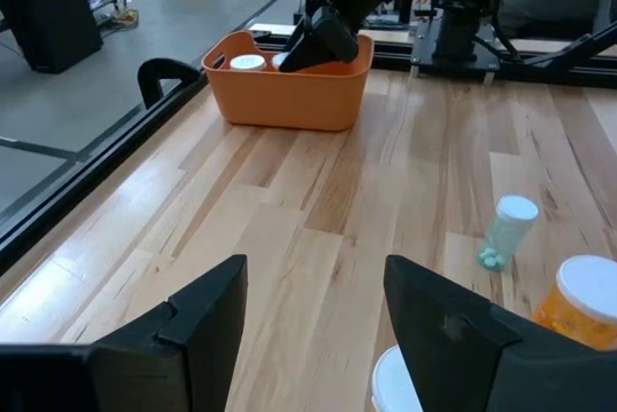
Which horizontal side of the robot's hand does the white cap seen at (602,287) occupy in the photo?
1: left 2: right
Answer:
2
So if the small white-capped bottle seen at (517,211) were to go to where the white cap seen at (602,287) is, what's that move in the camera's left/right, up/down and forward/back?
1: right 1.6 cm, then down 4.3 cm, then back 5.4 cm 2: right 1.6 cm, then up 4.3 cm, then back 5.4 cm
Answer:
1
